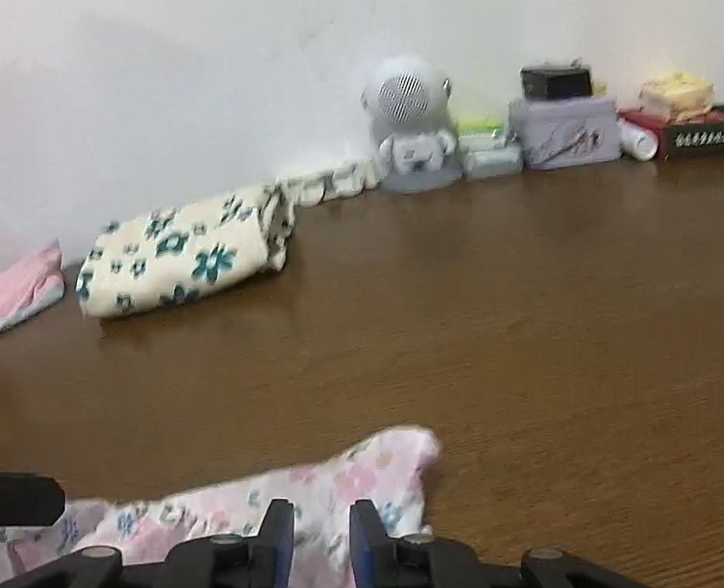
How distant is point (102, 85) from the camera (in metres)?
0.59

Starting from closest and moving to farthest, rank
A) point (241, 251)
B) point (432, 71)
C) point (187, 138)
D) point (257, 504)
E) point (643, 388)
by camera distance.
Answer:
1. point (257, 504)
2. point (643, 388)
3. point (241, 251)
4. point (432, 71)
5. point (187, 138)

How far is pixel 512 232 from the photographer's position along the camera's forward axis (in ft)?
1.40

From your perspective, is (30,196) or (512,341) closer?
(512,341)

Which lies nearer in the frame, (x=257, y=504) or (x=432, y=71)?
(x=257, y=504)

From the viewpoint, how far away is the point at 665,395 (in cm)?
23.1

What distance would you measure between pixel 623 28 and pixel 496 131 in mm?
214

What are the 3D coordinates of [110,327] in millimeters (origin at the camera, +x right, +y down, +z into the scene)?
(-202, 23, 436)

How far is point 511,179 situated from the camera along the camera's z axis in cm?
54.3

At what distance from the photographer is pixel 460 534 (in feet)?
0.63

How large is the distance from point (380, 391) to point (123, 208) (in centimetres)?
49.5

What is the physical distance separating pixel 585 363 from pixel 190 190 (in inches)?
20.06

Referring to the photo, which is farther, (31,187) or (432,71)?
(31,187)

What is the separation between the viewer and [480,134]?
0.57 m

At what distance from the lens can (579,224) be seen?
41.7cm

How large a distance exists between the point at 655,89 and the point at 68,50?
66.0 cm

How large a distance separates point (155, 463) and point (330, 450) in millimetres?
91

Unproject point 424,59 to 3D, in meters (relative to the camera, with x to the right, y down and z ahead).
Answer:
(0.070, -0.255, 0.591)

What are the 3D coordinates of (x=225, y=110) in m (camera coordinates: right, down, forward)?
(-0.147, -0.206, 0.609)

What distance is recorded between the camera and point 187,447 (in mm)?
273

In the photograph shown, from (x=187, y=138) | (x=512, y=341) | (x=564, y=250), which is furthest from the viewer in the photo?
(x=187, y=138)

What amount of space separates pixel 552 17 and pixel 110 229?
50.7 centimetres

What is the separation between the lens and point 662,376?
24.4cm
